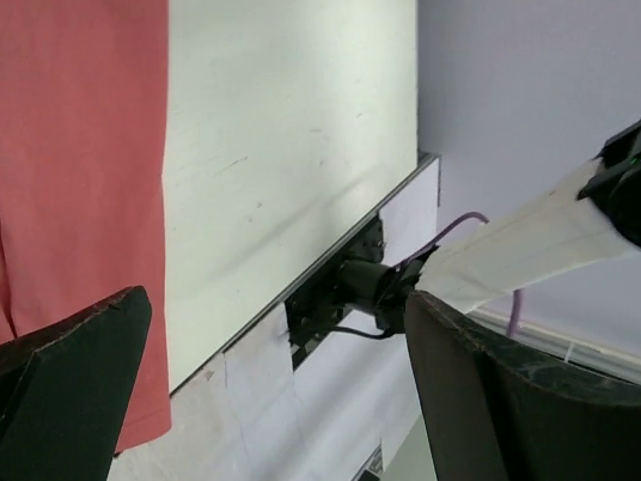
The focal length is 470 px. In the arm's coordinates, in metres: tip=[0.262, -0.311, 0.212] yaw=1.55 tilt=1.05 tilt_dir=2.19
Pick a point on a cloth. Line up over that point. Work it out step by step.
Cloth: at (43, 47)
Going straight down, the gripper lands at: (8, 210)
Gap right in the image ~ 0.034 m
Gap up in the image ~ 0.083 m
Image right, in the arm's axes = (cos(yaw), sin(yaw)) = (cos(1.55), sin(1.55)) = (0.021, 1.000)
Image up, in the arm's axes = (-sin(yaw), cos(yaw)) = (-1.000, 0.021)
Move = gap right * image right + gap up * image up = 0.034 * (0.021, 1.000) + 0.083 * (-1.000, 0.021) = (-0.082, 0.036) m
Goal = tip + move = (0.262, -0.311) + (-0.082, 0.036) = (0.180, -0.275) m
Length of the move = sqrt((-0.082)**2 + 0.036**2) = 0.090 m
Already lined up (within 0.02 m)? 0.090 >= 0.02, so no
